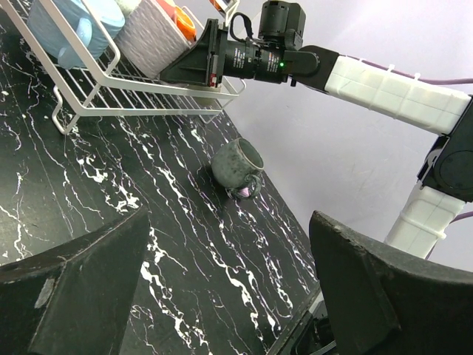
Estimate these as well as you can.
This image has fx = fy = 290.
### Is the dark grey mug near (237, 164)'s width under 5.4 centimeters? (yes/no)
No.

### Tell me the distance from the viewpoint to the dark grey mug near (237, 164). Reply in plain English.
The camera is separated from the dark grey mug near (237, 164) by 54.8 centimeters.

